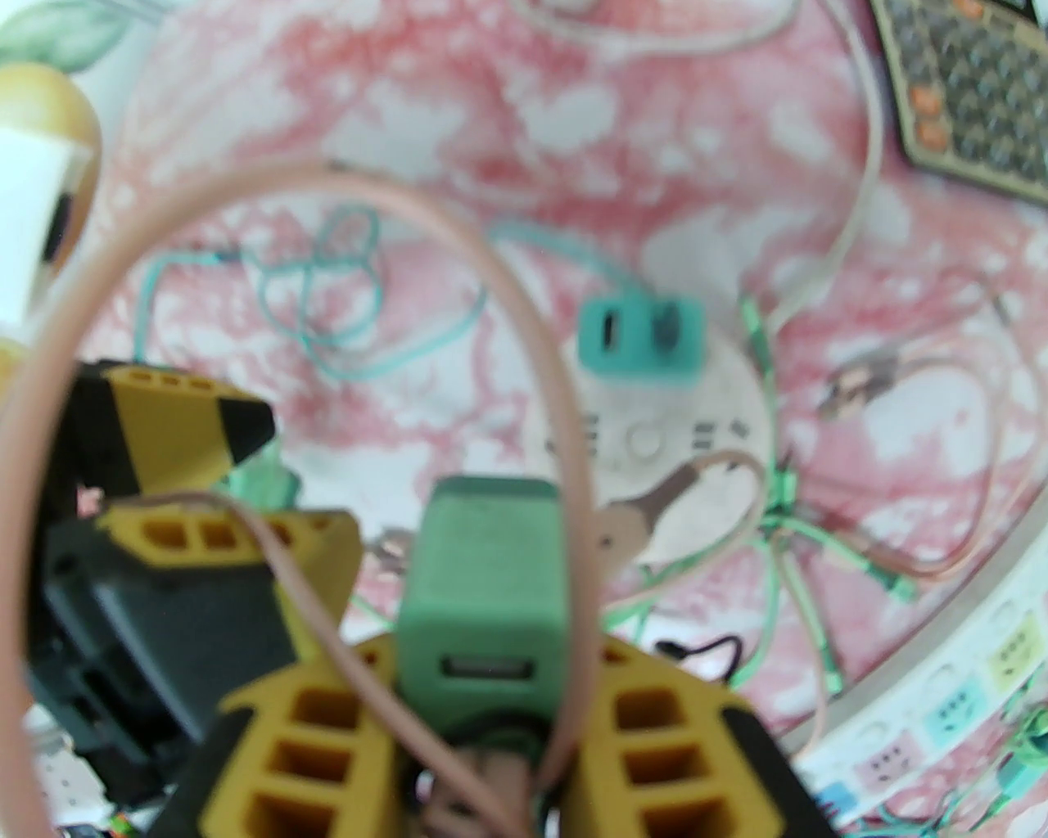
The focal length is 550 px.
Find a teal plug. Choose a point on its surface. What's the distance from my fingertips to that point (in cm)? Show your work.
Where the fingertips would meet: at (503, 668), depth ~ 9.0 cm
Teal plug: at (631, 335), depth ~ 16.3 cm
Ahead = object depth - fingertip depth = 16.3 - 9.0 = 7.3 cm
Right of the fingertips ~ 4.0 cm
Down from the fingertips ~ -6.8 cm
Straight-line distance = sqrt(ahead**2 + right**2 + down**2) = sqrt(7.3**2 + 4.0**2 + (-6.8)**2) = 10.7 cm
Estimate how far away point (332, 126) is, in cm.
29.9
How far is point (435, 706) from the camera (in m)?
0.065
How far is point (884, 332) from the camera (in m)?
0.190
